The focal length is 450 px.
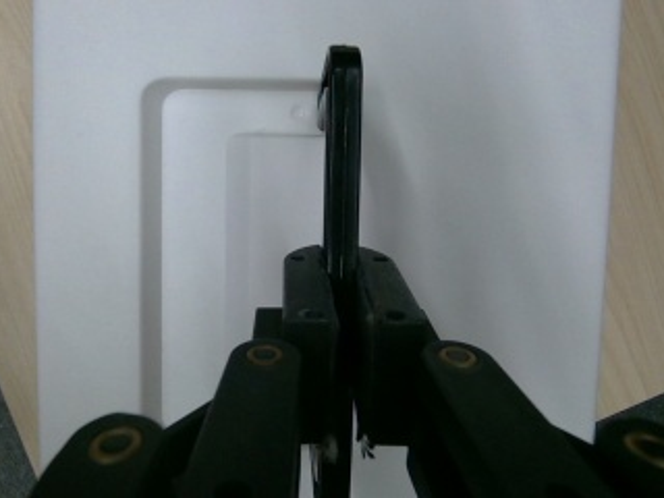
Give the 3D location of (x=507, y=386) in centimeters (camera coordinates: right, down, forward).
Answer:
(2.4, 1.9, 6.5)

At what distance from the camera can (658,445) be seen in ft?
0.19

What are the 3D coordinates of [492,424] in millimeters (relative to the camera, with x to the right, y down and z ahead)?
(20, 22, 58)

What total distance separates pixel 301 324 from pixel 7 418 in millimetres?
988

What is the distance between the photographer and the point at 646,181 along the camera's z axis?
30.8cm

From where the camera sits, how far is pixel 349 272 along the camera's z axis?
93mm

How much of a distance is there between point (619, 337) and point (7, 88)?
1.312ft

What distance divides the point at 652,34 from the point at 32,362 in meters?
0.43

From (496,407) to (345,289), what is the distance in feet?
0.13

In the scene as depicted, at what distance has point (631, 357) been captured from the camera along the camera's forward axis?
31.2 cm

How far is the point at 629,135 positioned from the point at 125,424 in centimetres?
34.2

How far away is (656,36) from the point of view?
1.000 feet

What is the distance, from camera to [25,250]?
23.5 centimetres

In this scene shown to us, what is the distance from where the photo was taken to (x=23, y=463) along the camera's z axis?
794 mm

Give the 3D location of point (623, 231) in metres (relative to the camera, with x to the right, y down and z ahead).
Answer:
(0.186, -0.011, 0.306)

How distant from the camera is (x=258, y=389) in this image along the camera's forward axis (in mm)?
62

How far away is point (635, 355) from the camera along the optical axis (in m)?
0.31
